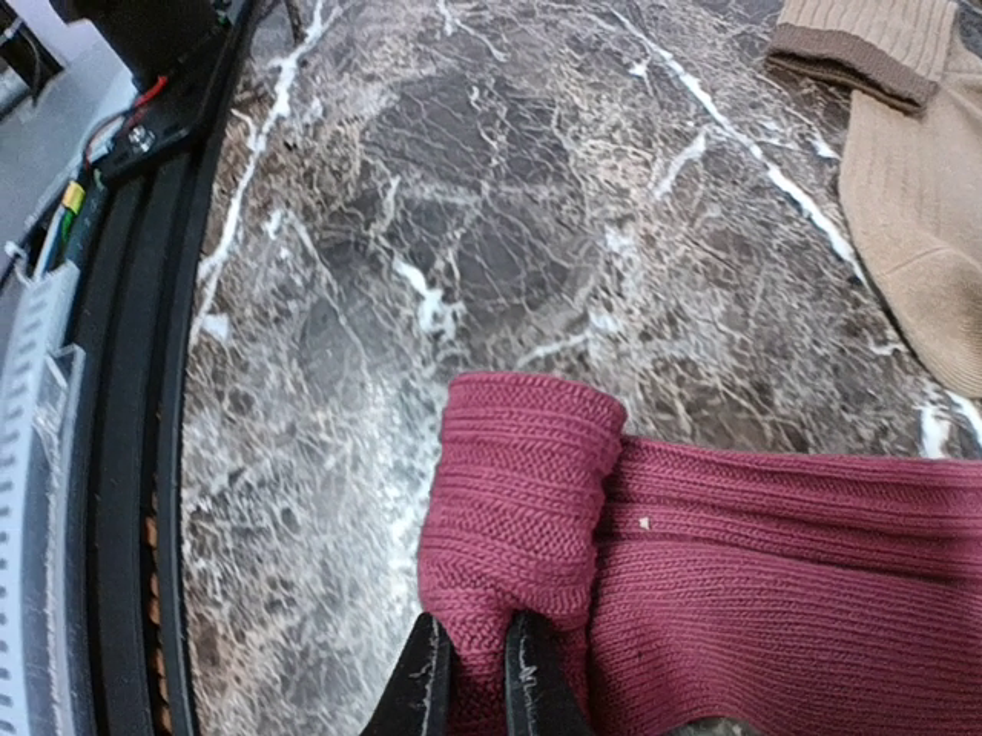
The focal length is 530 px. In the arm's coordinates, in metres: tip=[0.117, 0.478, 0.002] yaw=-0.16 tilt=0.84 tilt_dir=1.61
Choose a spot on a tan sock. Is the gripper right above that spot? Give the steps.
Tan sock: at (912, 167)
Going straight down, the gripper lands at: (478, 635)
Offset right in the picture ≈ 0.138 m
Offset up in the picture ≈ 0.116 m
Picture right, in the arm's axes = (cos(yaw), sin(yaw)) = (cos(-0.16), sin(-0.16)) = (0.987, -0.159)
Picture up, in the arm's axes = (-sin(yaw), cos(yaw)) = (0.159, 0.987)
Move = offset right × picture right + offset up × picture up = 0.138 × (0.987, -0.159) + 0.116 × (0.159, 0.987) = (0.155, 0.093) m
Target = tip + move = (0.117, 0.478) + (0.155, 0.093) = (0.272, 0.571) m
Length of the move = √(0.155² + 0.093²) = 0.181 m
Lined up (within 0.02 m)? 0.181 ≥ 0.02, so no
